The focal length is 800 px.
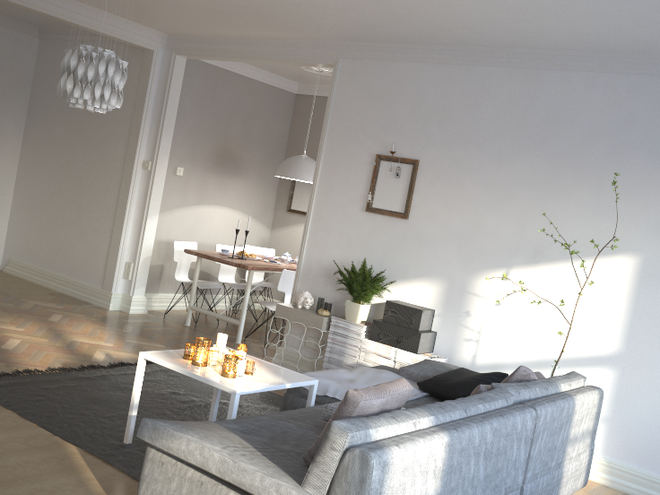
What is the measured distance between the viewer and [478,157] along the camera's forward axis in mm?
5870

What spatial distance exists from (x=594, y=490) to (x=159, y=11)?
4964 mm

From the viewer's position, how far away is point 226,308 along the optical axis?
8.44 metres

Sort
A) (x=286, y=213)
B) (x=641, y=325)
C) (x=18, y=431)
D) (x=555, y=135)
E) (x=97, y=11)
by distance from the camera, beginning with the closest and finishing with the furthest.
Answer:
1. (x=18, y=431)
2. (x=641, y=325)
3. (x=555, y=135)
4. (x=97, y=11)
5. (x=286, y=213)

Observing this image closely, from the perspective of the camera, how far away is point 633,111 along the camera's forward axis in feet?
17.2

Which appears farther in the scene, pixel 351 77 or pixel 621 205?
pixel 351 77

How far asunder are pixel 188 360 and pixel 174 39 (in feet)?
14.6

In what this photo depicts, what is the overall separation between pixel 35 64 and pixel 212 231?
278 cm

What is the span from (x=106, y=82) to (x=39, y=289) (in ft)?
15.3

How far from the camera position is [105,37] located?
818cm

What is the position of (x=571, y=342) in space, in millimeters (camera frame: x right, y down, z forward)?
(1629, 637, 5400)

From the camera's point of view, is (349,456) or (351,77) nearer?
(349,456)

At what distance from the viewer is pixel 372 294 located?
20.2ft

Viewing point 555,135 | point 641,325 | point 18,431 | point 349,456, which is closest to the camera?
point 349,456

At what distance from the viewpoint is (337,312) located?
6509 mm

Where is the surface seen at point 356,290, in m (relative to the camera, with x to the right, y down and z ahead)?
(0.20, 0.33, 6.11)

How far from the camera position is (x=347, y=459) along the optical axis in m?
2.69

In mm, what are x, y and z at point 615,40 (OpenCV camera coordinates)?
(1781, -1289, 4956)

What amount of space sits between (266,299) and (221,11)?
4267 mm

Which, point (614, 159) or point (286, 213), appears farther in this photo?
point (286, 213)

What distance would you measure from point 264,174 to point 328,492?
273 inches

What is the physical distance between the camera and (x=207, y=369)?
164 inches

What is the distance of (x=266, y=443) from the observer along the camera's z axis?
3.40 metres
